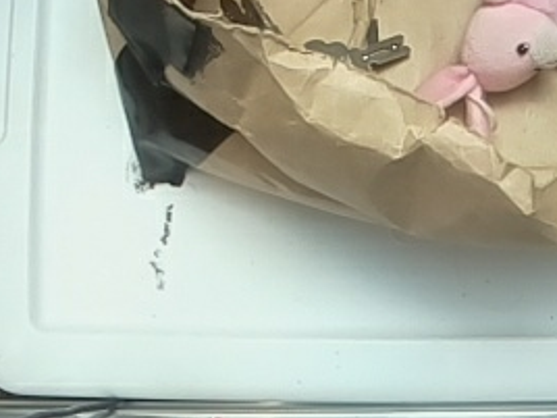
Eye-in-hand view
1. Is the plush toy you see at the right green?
No, it's pink.
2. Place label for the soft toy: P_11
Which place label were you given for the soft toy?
P_11
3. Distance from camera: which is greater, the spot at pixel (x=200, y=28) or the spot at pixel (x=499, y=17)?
spot at pixel (x=499, y=17)
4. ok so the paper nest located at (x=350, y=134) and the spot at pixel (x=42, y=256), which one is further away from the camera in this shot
spot at pixel (x=42, y=256)
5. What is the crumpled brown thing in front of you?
It looks like a brown paper bag with its edge crumpled and rolled down.
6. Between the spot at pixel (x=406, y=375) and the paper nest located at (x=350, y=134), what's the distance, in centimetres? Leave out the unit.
13.8
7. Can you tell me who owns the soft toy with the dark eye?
I can't tell who owns it from what I see.
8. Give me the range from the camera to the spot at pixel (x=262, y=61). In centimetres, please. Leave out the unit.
17.6
